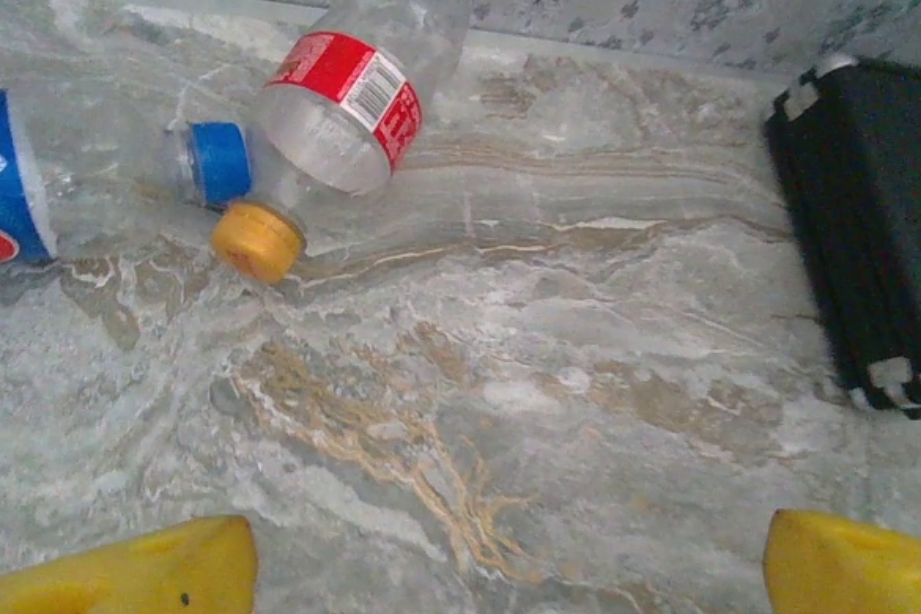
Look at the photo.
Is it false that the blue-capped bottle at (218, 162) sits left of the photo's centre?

No.

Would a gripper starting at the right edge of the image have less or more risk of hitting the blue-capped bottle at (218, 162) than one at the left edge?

Less.

